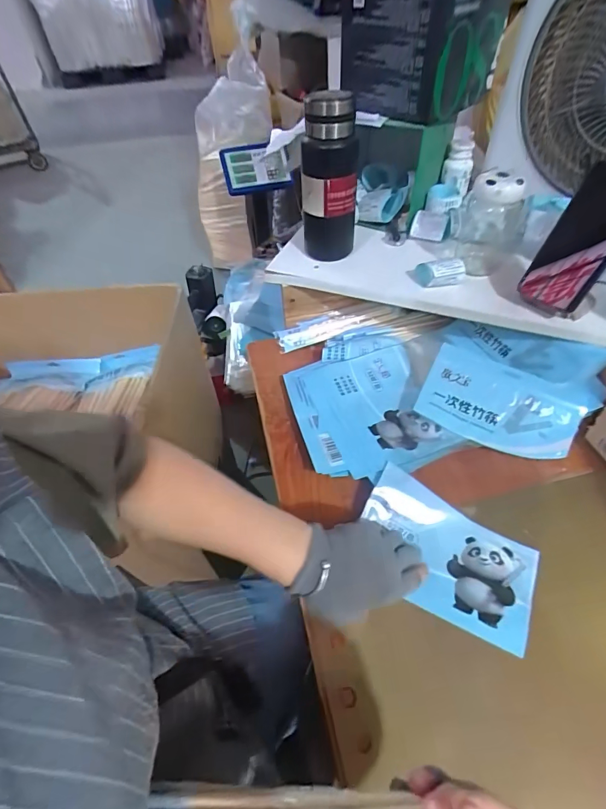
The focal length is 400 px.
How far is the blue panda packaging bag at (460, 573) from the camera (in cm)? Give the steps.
Edges: (361, 512), (531, 615)
Actual span ≈ 22.2 cm
Span in pixels = sqrt((531 - 361)^2 + (615 - 512)^2) = 199 px
Distance = focal length * actual span / span in pixels = 400 * 22.2 / 199 = 44.6 cm
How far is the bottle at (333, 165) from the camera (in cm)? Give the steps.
Edges: (329, 90), (329, 261)
Actual span ≈ 25.6 cm
Span in pixels = 261 - 90 = 171 px
Distance = focal length * actual span / span in pixels = 400 * 25.6 / 171 = 59.9 cm
